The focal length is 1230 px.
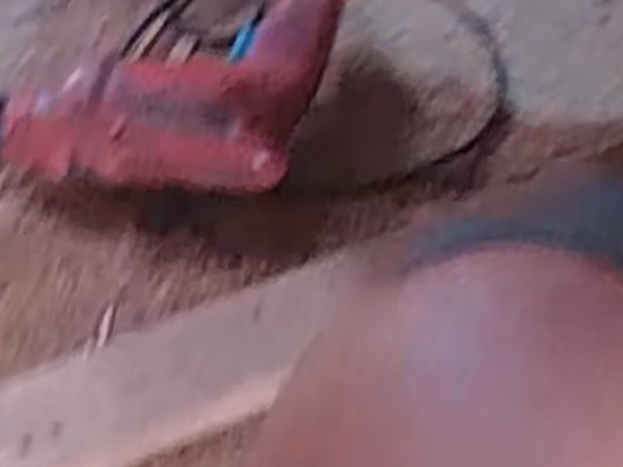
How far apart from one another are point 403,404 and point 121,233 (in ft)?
1.770

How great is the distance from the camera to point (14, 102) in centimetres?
80.0

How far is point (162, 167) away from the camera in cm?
76.7

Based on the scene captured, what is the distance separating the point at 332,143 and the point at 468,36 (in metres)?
0.168

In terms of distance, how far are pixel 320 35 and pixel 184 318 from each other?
25.1 centimetres

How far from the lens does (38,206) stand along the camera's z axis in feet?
2.521

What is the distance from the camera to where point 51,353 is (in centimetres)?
71.4

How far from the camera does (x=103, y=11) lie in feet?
2.980

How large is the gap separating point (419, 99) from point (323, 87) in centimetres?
7.1

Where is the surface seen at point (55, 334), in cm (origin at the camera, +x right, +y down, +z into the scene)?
(-15.2, 6.0, 72.0)

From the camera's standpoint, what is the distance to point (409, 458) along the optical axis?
234 millimetres

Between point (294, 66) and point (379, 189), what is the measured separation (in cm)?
9.9

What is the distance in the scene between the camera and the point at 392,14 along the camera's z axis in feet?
2.910

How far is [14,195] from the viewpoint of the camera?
771 millimetres

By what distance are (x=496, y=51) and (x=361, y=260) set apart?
25.0 centimetres

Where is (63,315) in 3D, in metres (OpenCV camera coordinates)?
(-0.149, 0.049, 0.727)

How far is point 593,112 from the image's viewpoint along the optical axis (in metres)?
0.867

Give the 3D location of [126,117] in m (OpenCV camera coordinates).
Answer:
(-0.115, -0.072, 0.757)
